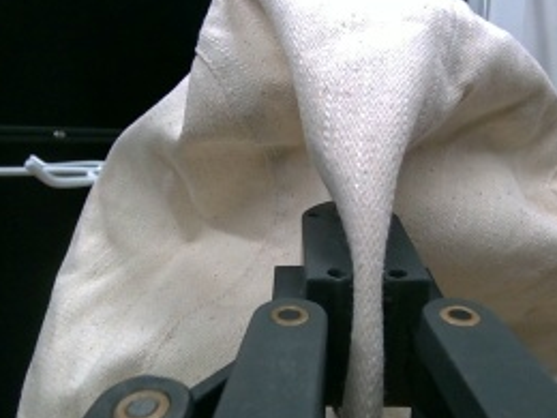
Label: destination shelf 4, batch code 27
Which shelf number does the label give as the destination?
Shelf 4
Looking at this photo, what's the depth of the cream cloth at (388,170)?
87 mm.
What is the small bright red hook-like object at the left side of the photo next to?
It's white, not red, and it's next to the fabric.
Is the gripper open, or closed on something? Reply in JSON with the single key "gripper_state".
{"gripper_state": "closed"}
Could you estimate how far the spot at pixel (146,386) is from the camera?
59 mm.
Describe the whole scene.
A dark gripper with two jaws pinches a fold of pale woven fabric, which hangs and spreads across most of the view. Behind it on the left is a dark area with a small white hook-like piece, and a pale surface shows at the top right.
